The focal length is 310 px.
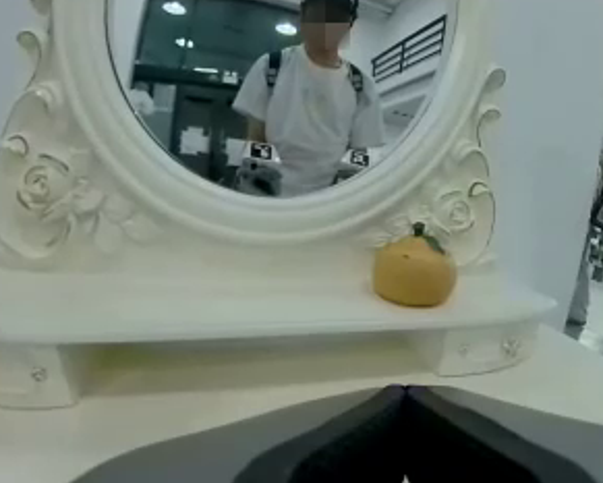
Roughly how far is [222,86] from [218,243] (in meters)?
0.186

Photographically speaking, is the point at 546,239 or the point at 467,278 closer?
the point at 467,278

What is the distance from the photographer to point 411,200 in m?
0.387

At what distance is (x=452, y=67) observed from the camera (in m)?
0.352

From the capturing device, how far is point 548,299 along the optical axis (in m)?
0.338

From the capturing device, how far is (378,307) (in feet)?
1.036

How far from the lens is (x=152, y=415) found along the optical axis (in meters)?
0.274

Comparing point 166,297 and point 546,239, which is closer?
point 166,297

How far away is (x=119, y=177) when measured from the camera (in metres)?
0.324

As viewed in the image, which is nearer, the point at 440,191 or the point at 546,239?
the point at 440,191

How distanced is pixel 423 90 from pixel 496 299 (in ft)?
0.996

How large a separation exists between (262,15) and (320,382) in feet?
1.450

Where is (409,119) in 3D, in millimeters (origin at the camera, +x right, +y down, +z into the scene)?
(137, -165, 381)

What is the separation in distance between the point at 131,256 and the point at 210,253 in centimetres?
8.8

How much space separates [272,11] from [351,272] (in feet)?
1.143

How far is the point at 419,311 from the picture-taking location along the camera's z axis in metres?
0.308

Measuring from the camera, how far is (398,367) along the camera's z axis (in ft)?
1.161

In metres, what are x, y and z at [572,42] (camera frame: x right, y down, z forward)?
(0.512, -0.414, 0.401)

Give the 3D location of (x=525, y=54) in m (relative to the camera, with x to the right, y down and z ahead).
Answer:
(0.365, -0.333, 0.395)

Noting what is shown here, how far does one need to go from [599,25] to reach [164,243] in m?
0.925

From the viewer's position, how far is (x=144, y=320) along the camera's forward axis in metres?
0.269
